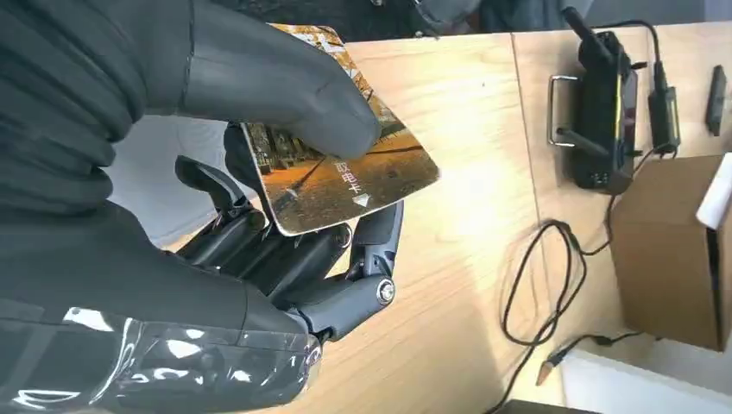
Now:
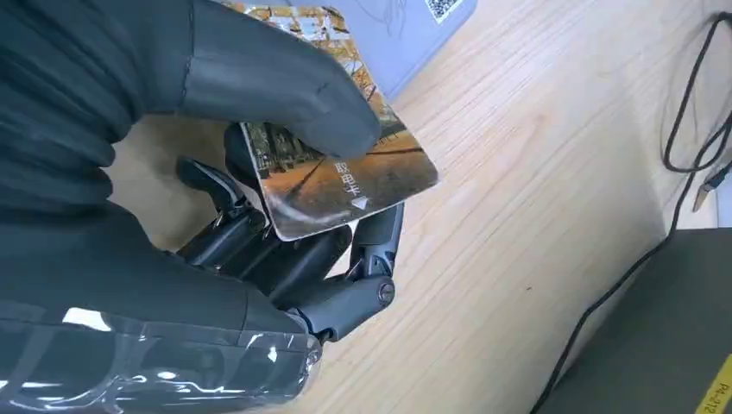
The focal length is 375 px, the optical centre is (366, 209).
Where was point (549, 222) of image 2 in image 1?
[371, 361]
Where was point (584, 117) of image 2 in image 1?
[417, 273]
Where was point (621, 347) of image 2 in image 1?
out of view
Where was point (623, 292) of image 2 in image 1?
out of view
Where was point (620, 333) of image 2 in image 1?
out of view
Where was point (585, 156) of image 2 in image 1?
[416, 308]
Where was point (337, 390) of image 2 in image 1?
out of view
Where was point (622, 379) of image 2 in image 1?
out of view
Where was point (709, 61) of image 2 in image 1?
[544, 254]
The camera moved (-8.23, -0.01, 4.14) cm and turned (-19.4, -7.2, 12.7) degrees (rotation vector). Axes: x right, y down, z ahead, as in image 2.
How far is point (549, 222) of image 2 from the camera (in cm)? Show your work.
Same point in image 1: (371, 361)
Lens distortion: small
Corrected for the turn = (371, 361) rotated by (19.4, 7.2, -12.7) degrees = (434, 219)
Parallax in x = 434 − 549 = -115 px
Pixels from centre = 434 − 366 = 68 px
Depth = (focal length × move right − pixels from centre × move ahead) ÷ parallax = (375 × (-8.23) − 68 × 4.14) ÷ (-115) = (-3086.25 − 281.52) ÷ (-115) = -3367.77 ÷ (-115) = 29.3 cm
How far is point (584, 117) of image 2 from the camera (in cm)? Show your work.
Same point in image 1: (417, 273)
Lens distortion: small
Corrected for the turn = (417, 273) rotated by (19.4, 7.2, -12.7) degrees = (466, 127)
Parallax in x = 466 − 584 = -118 px
Pixels from centre = 466 − 366 = 100 px
Depth = (focal length × move right − pixels from centre × move ahead) ÷ parallax = (375 × (-8.23) − 100 × 4.14) ÷ (-118) = (-3086.25 − 414) ÷ (-118) = -3500.25 ÷ (-118) = 29.7 cm
